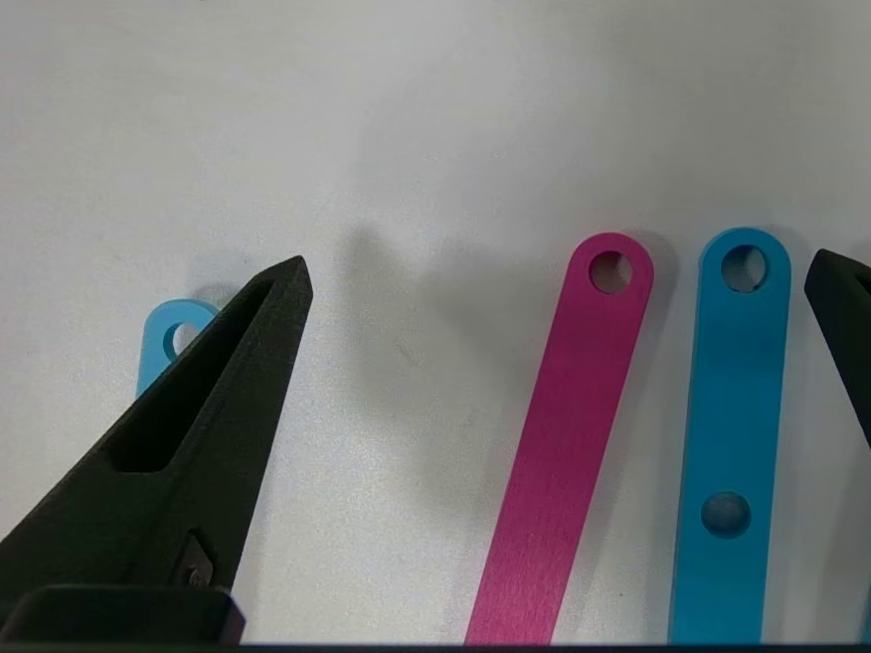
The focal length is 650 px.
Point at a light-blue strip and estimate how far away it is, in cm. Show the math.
Pixel: (732, 434)
Opposite edges: (686, 432), (778, 440)
Apparent size = √((778 − 686)² + (440 − 432)²) = 92 px
Actual size ≈ 1.9 cm
Distance from the camera = focal length × actual size / apparent size = 650 × 1.9 / 92 = 13.4 cm
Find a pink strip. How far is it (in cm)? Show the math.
Pixel: (564, 444)
Opposite edges: (522, 431), (605, 455)
Apparent size = √((605 − 522)² + (455 − 431)²) = 86 px
Actual size ≈ 1.8 cm
Distance from the camera = focal length × actual size / apparent size = 650 × 1.8 / 86 = 13.6 cm
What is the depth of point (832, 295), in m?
0.115
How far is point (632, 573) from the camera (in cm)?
14.1
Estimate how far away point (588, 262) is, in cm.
13.6
